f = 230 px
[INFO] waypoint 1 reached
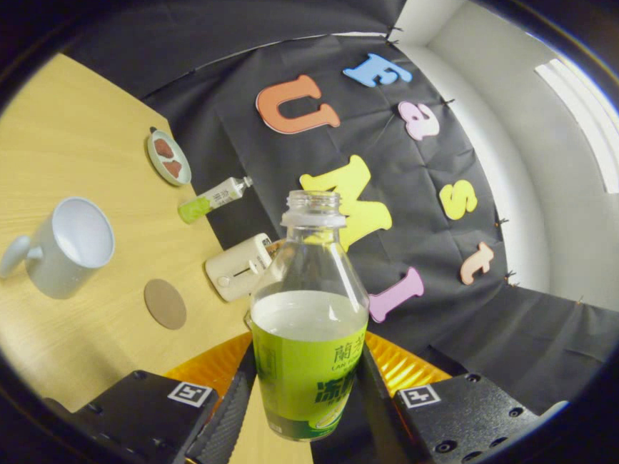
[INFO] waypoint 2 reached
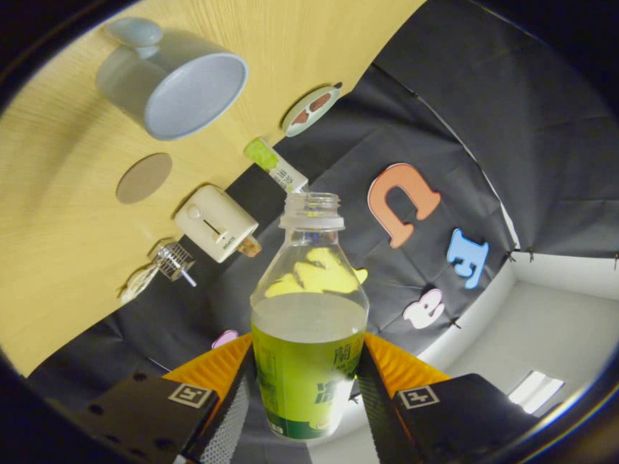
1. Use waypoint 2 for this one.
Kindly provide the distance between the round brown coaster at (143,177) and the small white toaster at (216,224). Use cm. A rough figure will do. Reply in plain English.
The distance separating the round brown coaster at (143,177) and the small white toaster at (216,224) is roughly 21 cm.
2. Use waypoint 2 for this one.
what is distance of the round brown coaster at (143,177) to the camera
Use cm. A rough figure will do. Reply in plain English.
The round brown coaster at (143,177) is at a depth of 29 cm.
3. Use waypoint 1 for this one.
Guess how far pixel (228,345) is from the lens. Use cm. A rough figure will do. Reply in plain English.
Along the camera's viewing axis, pixel (228,345) is 11 cm out.
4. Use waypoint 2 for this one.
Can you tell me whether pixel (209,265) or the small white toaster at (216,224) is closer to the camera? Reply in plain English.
Depth-wise, of pixel (209,265) and the small white toaster at (216,224), the nearer is the small white toaster at (216,224).
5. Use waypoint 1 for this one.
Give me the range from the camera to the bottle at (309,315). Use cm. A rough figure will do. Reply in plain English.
The distance from the camera to the bottle at (309,315) comes out to 9 cm.
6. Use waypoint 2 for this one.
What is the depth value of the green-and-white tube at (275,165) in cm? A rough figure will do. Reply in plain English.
The estimated depth of the green-and-white tube at (275,165) from the camera is 50 cm.
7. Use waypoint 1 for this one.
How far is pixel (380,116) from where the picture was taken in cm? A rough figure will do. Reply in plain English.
Measured from the camera, pixel (380,116) is 83 cm away.
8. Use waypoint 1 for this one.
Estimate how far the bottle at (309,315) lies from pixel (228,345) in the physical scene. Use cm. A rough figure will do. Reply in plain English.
The real-world distance between pixel (228,345) and the bottle at (309,315) is approximately 6 cm.
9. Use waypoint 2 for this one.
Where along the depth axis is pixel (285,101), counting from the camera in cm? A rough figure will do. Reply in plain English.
The camera depth at pixel (285,101) is 45 cm.
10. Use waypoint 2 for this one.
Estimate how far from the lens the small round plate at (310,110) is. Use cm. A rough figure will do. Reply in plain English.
The small round plate at (310,110) is at a depth of 53 cm.
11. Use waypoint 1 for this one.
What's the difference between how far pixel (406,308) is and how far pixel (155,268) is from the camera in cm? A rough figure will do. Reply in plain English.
Behind pixel (155,268), at a greater camera distance, sits pixel (406,308), by 56 cm.
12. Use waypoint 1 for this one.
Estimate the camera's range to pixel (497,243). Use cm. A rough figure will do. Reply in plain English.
Relative to the camera, pixel (497,243) sits at a depth of 102 cm.
